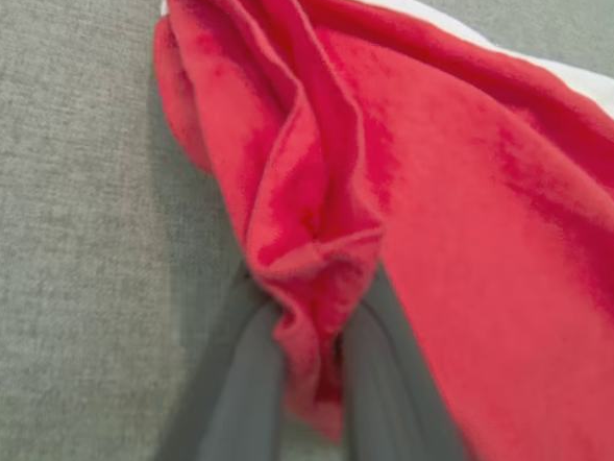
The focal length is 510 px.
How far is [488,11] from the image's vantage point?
0.239 m

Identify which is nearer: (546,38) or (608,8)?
(546,38)

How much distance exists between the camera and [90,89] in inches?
5.14

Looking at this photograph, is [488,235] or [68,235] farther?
[488,235]

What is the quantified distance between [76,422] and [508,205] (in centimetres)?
13.3

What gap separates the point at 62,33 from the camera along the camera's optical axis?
0.133 m

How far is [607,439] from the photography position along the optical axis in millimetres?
140

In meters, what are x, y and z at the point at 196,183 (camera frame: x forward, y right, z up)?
(0.133, -0.029, 0.013)

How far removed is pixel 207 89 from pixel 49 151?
4.2cm

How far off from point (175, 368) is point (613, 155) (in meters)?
0.170

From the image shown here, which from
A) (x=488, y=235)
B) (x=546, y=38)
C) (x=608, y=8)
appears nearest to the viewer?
(x=488, y=235)

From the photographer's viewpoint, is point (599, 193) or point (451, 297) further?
point (599, 193)

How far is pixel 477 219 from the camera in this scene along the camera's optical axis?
155 millimetres

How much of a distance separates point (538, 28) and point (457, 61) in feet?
0.391

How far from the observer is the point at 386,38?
0.162 metres

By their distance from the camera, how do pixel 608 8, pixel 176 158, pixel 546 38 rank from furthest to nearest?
pixel 608 8, pixel 546 38, pixel 176 158

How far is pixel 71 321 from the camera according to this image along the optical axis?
110 mm

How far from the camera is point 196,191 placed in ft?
0.434

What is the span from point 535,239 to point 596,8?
23.3cm

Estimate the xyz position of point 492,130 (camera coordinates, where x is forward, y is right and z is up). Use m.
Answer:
(0.167, 0.062, 0.033)

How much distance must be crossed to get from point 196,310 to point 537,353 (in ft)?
0.302

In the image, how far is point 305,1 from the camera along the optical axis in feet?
0.511

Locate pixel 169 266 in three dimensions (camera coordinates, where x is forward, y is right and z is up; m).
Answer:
(0.123, -0.033, -0.008)
